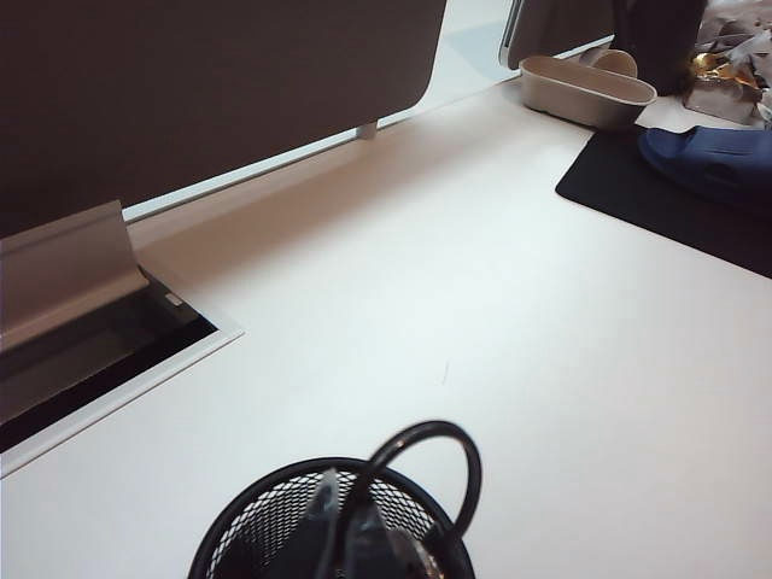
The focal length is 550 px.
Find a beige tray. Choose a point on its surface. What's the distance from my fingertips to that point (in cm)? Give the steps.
Where the fingertips would meet: pixel (342, 510), depth ≈ 9.5 cm
Beige tray: pixel (567, 89), depth ≈ 74.1 cm
Ahead = object depth - fingertip depth = 74.1 - 9.5 = 64.6 cm
Right of the fingertips ≈ 24.0 cm
Down from the fingertips ≈ -30.9 cm
Straight-line distance = √(ahead² + right² + down²) = √(64.6² + 24.0² + (-30.9)²) = 75.5 cm
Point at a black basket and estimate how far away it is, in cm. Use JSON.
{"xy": [263, 515], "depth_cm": 19.7}
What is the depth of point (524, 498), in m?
0.315
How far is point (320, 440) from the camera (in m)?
0.322
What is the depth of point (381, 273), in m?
0.452
